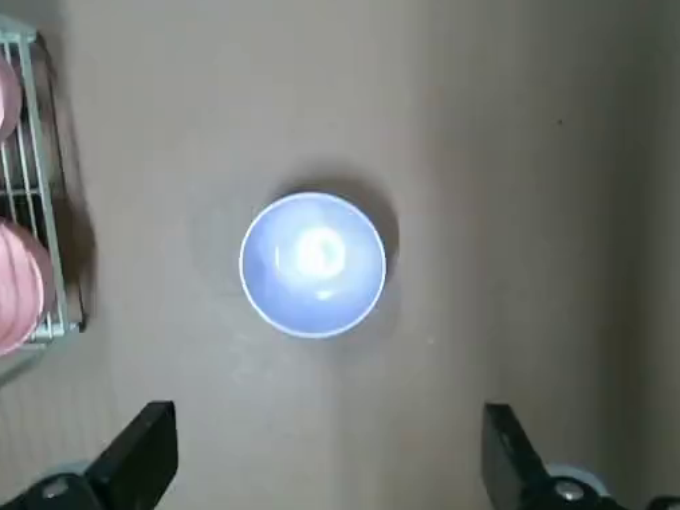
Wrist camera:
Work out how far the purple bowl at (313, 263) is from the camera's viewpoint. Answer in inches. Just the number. 20.7
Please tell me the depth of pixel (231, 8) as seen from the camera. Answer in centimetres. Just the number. 49.2
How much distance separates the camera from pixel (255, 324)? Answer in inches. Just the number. 21.8
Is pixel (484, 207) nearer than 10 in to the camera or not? No
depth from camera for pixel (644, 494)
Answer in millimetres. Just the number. 562
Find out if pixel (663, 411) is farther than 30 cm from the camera Yes
